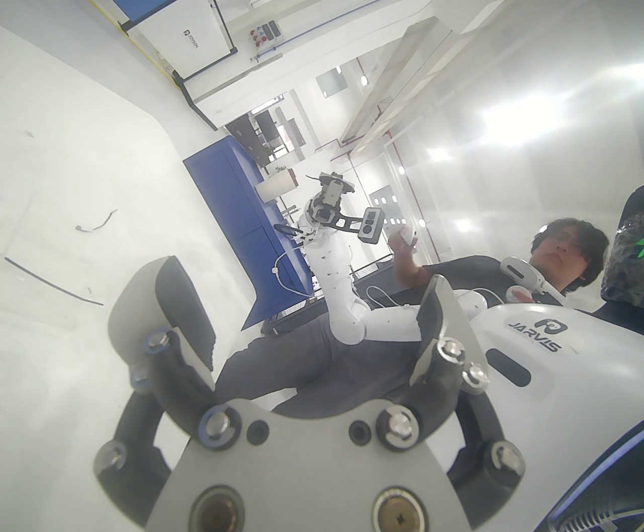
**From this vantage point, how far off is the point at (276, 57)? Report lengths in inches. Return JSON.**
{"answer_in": 153.3}

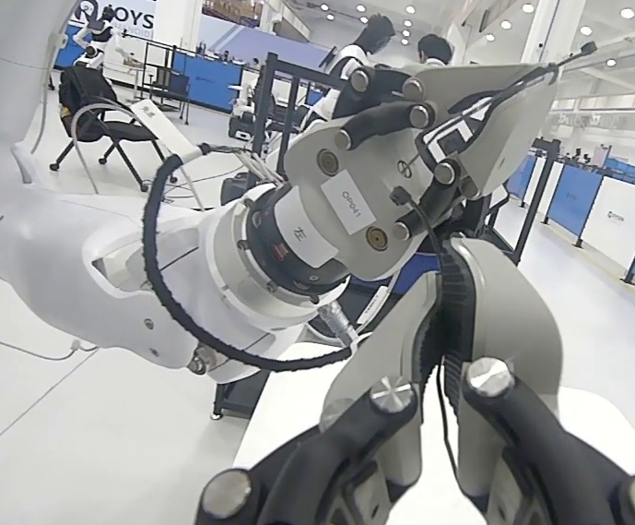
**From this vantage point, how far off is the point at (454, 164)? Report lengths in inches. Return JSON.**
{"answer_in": 6.0}

